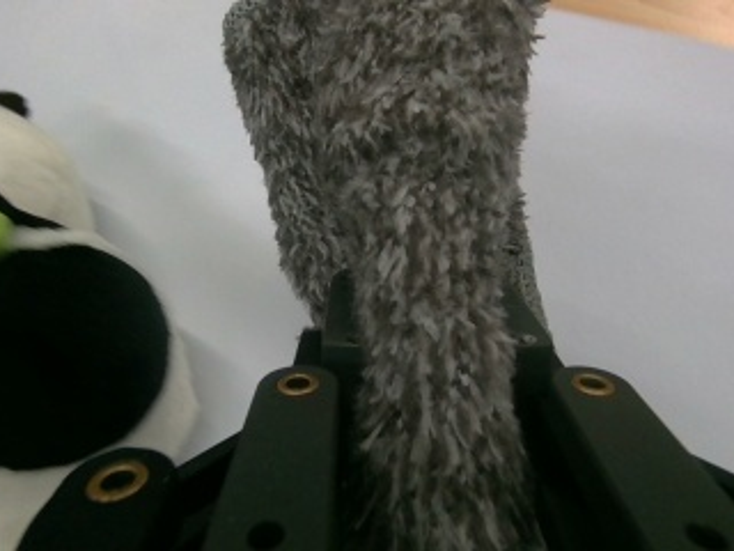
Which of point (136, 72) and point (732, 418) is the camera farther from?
point (136, 72)
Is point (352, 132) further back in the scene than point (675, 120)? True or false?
false
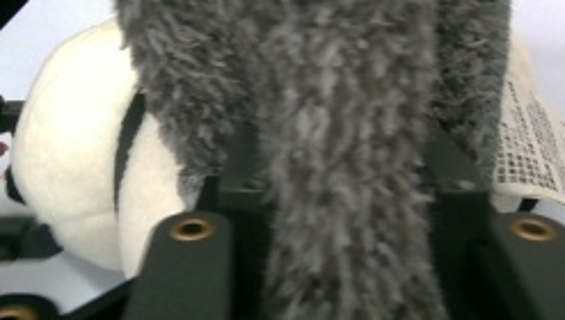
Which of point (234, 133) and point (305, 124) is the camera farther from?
point (234, 133)
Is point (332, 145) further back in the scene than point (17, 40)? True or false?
false
